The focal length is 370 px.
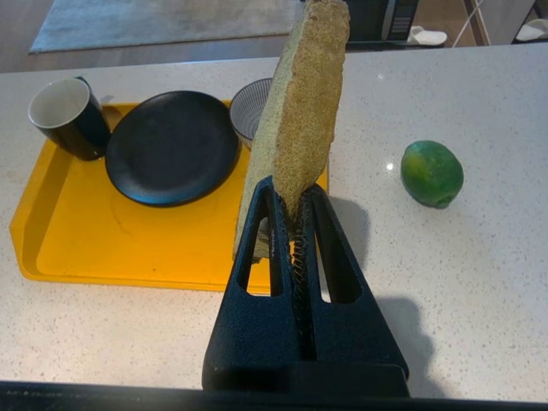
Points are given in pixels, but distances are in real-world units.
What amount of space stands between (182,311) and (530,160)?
1.616 ft

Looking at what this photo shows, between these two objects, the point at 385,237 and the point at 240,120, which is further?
the point at 240,120

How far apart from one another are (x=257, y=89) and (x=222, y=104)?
6.2 cm

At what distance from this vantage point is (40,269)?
478 mm

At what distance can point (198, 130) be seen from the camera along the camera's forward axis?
54.4 cm

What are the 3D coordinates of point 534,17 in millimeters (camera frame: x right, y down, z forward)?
(1144, -829, 1658)

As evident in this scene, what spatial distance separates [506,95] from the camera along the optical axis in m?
0.548

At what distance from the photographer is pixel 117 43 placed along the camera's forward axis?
6.502 feet

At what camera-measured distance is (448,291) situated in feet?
1.409

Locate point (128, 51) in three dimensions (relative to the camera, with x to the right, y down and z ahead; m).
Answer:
(-0.798, -0.842, 1.938)

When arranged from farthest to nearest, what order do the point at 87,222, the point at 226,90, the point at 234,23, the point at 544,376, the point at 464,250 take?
the point at 234,23, the point at 226,90, the point at 87,222, the point at 464,250, the point at 544,376

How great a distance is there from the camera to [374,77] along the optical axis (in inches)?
23.00

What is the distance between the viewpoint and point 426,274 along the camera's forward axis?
17.36 inches

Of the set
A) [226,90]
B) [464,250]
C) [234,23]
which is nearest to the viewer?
[464,250]

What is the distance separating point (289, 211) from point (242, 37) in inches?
78.34

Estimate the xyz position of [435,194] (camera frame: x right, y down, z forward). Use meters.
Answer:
(0.190, -0.013, 0.443)

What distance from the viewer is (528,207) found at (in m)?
0.468

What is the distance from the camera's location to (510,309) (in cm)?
41.6

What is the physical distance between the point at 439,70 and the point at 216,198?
1.307ft

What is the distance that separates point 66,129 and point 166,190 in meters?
0.158

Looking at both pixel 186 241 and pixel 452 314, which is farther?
pixel 186 241

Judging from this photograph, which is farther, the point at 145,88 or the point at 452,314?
the point at 145,88

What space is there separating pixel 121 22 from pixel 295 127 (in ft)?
7.849
